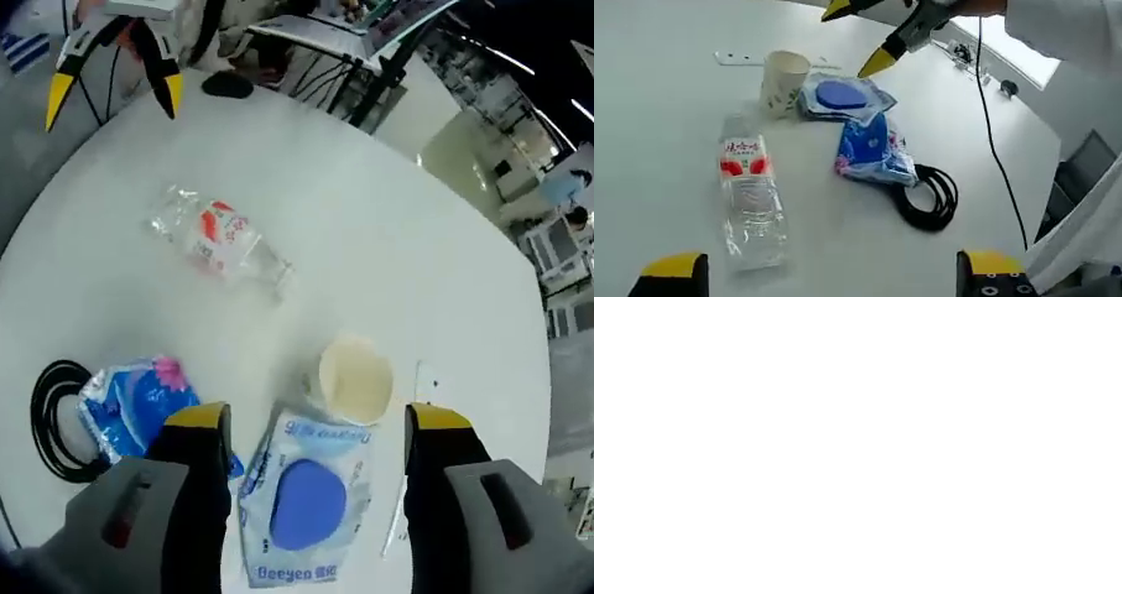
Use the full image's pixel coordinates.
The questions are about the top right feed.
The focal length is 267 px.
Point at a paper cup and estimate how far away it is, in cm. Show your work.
Location: (782, 80)
Opposite edges: (763, 76), (797, 90)
Apparent size = sqrt((797 - 763)^2 + (90 - 76)^2) = 37 px
Real size: about 5.1 cm
Depth = focal length * real size / apparent size = 267 * 5.1 / 37 = 36.8 cm
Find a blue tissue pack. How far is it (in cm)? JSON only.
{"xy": [871, 152], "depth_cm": 37.7}
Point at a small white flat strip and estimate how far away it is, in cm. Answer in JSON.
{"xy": [738, 58], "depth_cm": 48.1}
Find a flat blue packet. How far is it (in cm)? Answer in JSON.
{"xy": [844, 96], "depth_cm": 48.7}
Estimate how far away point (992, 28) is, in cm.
202.9
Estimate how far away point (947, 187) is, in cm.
37.7
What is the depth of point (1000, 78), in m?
2.03
